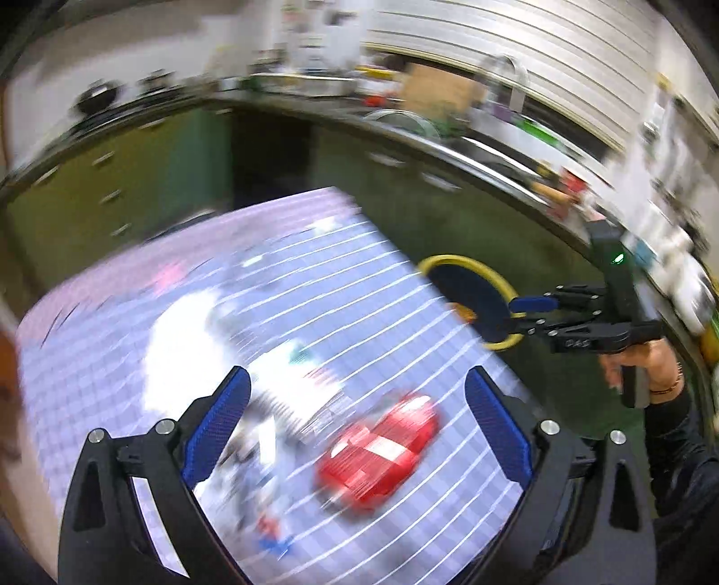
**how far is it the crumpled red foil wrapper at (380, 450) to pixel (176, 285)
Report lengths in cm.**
31.5 cm

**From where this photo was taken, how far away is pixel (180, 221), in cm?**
144.7 cm

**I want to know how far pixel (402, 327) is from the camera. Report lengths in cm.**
34.0 cm

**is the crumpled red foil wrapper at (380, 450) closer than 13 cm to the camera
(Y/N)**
N

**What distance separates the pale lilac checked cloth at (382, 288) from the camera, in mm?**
381 mm

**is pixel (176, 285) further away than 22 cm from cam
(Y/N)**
Y

